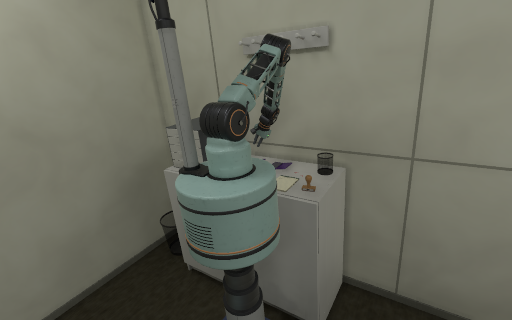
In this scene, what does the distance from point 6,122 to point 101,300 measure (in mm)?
1213

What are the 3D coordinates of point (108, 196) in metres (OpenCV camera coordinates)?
(-1.021, 0.253, 1.866)

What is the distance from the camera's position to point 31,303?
1.564 meters

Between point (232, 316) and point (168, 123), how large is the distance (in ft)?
5.132

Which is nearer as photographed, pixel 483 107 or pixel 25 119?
pixel 483 107

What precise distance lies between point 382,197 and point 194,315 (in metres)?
1.278

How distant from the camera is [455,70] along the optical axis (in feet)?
3.534

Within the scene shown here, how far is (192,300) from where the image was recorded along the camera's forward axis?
1.710 metres

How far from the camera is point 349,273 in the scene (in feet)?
5.584

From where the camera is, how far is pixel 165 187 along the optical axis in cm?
226.5

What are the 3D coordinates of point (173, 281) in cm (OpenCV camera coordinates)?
(-57.4, 84.5, 187.5)

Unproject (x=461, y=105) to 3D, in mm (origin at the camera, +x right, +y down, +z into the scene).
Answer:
(842, -223, 1105)

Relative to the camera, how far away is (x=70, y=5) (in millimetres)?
1543

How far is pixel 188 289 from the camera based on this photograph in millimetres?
1796

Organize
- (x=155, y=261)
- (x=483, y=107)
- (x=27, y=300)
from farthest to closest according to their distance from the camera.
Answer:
(x=155, y=261)
(x=27, y=300)
(x=483, y=107)

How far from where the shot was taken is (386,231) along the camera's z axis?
1470 mm

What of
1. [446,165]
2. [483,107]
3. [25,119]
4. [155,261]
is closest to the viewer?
[483,107]

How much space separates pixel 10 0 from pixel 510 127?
2.315 m

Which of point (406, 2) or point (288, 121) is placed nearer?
point (406, 2)

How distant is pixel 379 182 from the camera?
1399 mm

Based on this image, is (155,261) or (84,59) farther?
(155,261)

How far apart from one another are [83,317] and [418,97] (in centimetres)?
222.1

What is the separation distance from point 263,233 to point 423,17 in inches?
41.42
